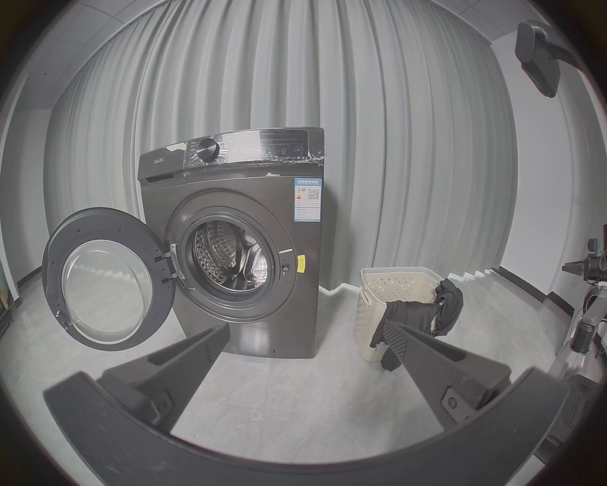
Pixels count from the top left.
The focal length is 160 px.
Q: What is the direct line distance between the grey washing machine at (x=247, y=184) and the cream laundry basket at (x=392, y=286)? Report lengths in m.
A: Straight line: 0.753 m.
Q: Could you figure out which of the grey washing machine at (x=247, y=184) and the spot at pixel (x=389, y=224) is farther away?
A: The spot at pixel (x=389, y=224) sits farther back.
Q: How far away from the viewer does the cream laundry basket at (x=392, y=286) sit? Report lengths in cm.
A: Close to 72.1 cm.
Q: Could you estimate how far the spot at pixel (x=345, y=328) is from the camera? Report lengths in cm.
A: It's about 79.4 cm away.
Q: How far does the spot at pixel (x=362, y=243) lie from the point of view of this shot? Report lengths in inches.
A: It's 40.3 in away.
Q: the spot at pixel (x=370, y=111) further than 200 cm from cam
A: no
